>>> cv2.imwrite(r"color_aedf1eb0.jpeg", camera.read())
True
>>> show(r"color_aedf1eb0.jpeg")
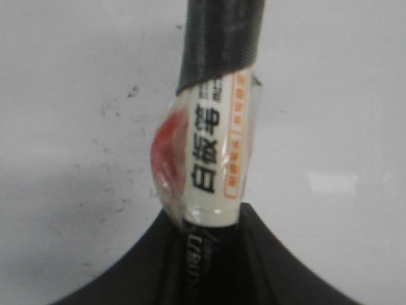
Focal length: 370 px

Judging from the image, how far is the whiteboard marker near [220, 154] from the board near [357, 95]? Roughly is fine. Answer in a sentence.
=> It comes to 5in.
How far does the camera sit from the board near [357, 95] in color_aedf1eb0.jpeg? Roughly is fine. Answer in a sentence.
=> That's 8in.
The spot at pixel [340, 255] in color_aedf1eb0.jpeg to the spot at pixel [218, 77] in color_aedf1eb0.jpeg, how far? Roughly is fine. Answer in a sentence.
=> The distance is about 8in.
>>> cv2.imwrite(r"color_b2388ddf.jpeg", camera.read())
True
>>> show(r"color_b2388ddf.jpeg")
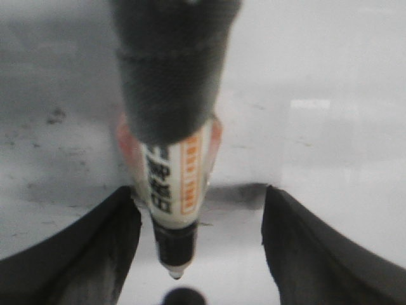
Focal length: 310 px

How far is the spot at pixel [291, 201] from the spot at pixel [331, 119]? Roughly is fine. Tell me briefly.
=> ~1in
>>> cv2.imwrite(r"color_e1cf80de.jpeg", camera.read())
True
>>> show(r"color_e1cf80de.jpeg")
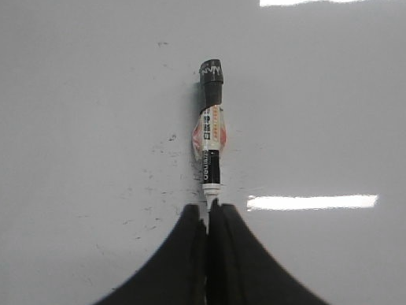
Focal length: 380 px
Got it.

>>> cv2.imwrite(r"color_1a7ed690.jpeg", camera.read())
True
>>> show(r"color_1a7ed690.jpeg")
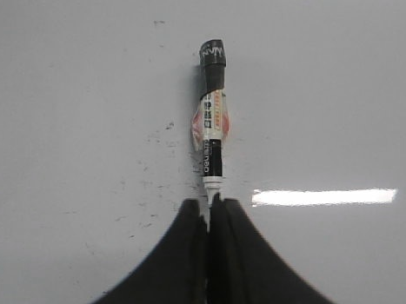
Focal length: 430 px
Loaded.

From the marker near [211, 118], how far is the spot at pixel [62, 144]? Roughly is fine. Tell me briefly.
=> Best guess: 5in.
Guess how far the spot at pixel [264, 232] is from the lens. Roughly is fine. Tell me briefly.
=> Maybe 13in.
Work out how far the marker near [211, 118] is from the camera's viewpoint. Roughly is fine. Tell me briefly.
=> Maybe 12in.
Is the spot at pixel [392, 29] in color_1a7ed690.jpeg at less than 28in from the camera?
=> Yes.
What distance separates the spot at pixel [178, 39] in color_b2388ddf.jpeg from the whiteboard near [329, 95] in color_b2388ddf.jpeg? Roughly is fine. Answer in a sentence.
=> It comes to 2in.
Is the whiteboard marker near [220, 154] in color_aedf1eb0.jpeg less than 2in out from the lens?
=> No.
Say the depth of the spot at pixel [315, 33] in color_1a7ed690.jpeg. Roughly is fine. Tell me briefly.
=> 14in, roughly.
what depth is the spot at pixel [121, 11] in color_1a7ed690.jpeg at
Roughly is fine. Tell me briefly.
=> Depth: 14in.
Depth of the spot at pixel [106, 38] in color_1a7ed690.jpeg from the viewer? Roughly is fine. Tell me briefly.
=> Roughly 14in from the viewpoint.
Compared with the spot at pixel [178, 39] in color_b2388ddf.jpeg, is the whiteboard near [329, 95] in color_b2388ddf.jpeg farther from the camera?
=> Yes.
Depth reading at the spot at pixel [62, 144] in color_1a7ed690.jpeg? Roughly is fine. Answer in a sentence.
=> Its depth is about 14in.
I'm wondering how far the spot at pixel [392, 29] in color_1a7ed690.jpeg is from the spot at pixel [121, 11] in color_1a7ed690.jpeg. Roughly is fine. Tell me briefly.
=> Straight line: 9in.
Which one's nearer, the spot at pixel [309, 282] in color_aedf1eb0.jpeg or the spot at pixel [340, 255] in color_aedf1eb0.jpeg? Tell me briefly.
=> Should be the spot at pixel [309, 282] in color_aedf1eb0.jpeg.
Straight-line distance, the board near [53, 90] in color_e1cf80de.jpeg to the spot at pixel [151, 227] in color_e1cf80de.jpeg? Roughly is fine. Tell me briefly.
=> About 6in, straight-line.
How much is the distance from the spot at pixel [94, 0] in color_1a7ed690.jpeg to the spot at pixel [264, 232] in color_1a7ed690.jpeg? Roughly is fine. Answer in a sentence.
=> The distance is about 10in.
